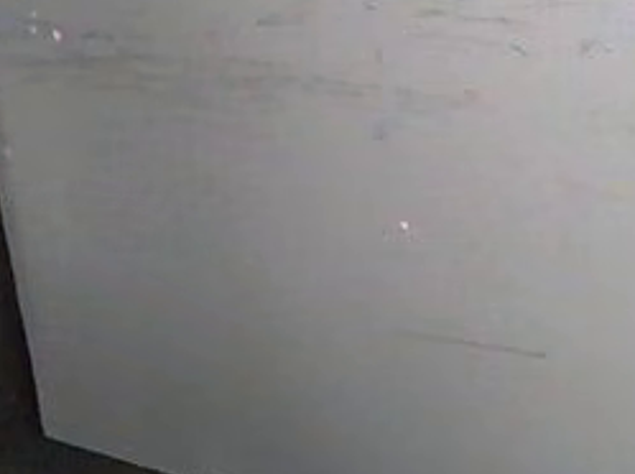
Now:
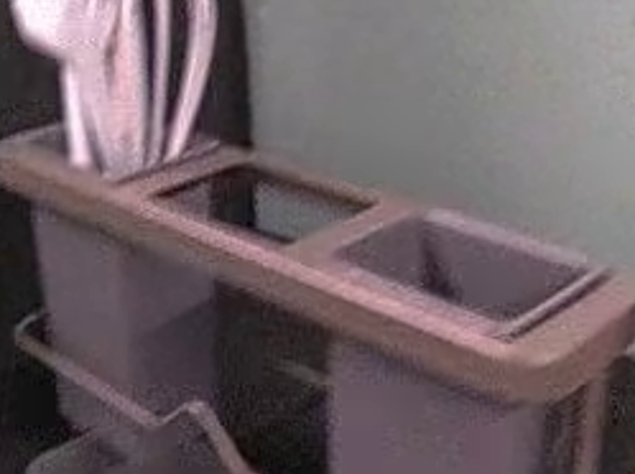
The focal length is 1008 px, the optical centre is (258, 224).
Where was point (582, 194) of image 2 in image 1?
[352, 319]
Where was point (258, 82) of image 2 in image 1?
[15, 225]
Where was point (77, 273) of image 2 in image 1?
out of view
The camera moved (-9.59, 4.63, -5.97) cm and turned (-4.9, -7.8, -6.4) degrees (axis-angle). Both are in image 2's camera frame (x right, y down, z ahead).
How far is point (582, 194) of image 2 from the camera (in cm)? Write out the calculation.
In image 1: (352, 319)
Lens distortion: small
Corrected for the turn = (352, 319) rotated by (4.9, 7.8, 6.4) degrees = (485, 251)
Shift in x = 485 - 582 = -97 px
Pixels from centre = 485 - 258 = 227 px
Depth = (focal length * move right - pixels from centre * move ahead) / shift = (1008 * (-9.59) - 227 * (-5.97)) / (-97) = (-9666.72 - (-1355.19)) / (-97) = -8311.53 / (-97) = 85.7 cm
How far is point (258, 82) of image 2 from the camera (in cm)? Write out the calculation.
In image 1: (15, 225)
Lens distortion: small
Corrected for the turn = (15, 225) rotated by (4.9, 7.8, 6.4) degrees = (162, 121)
Shift in x = 162 - 258 = -96 px
Pixels from centre = 162 - 258 = -96 px
Depth = (focal length * move right - pixels from centre * move ahead) / shift = (1008 * (-9.59) - (-96) * (-5.97)) / (-96) = (-9666.72 - 573.12) / (-96) = -10239.84 / (-96) = 106.7 cm
